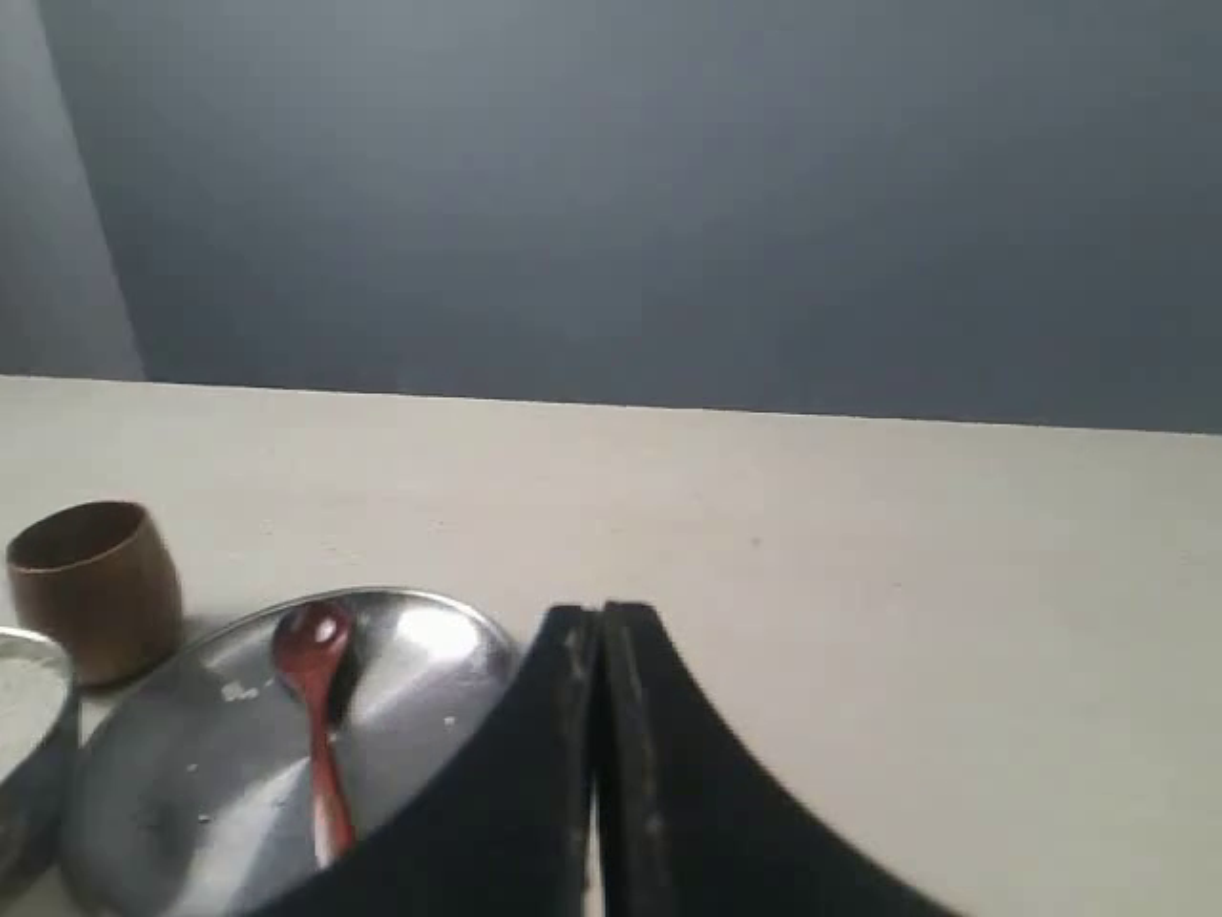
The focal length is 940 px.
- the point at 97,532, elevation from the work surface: 6.6 centimetres
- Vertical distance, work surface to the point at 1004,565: 0.0 centimetres
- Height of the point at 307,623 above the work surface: 2.3 centimetres
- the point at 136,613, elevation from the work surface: 4.0 centimetres
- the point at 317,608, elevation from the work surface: 2.5 centimetres
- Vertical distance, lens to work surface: 32.0 centimetres
